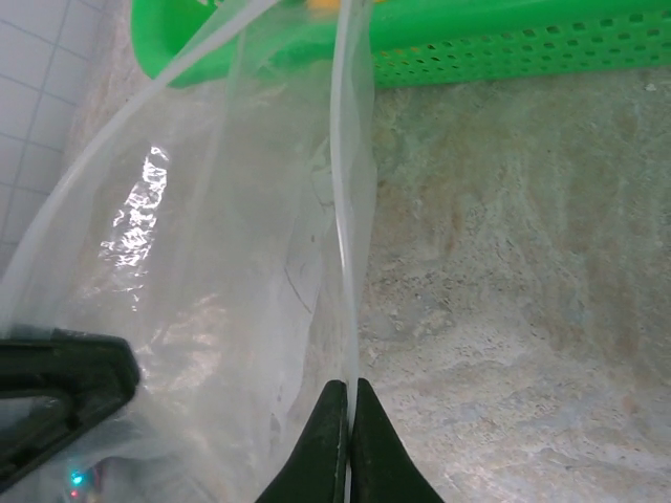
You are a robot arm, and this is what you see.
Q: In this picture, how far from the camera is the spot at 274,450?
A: Around 243 mm.
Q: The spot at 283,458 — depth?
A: Around 237 mm.
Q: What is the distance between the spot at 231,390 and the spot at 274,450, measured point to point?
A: Around 47 mm.
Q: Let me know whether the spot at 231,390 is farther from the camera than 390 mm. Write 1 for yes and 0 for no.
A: 0
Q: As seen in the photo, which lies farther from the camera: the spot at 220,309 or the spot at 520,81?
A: The spot at 220,309.
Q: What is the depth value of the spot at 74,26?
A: Around 564 mm.
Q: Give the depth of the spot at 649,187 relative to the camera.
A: Around 155 mm.
